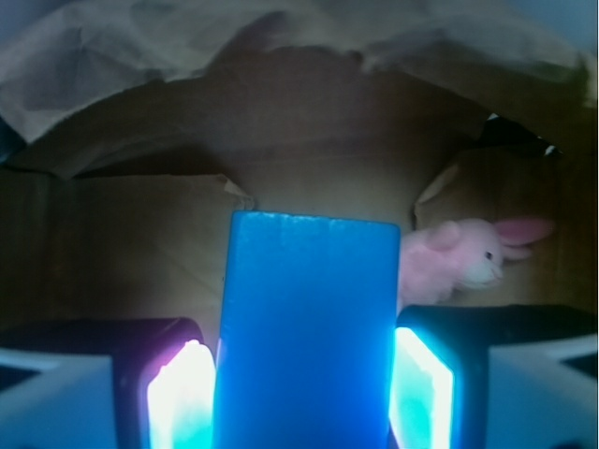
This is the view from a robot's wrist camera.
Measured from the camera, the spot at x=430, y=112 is 0.150 meters away.
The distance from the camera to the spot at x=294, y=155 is 0.161 meters.
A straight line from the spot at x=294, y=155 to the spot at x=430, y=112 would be 0.071 meters long.
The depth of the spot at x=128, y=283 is 0.160 meters.
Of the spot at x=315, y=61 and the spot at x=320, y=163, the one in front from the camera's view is the spot at x=315, y=61.
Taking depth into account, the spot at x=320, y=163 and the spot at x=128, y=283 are 0.120 meters apart.
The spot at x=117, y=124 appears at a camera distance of 0.119 meters.
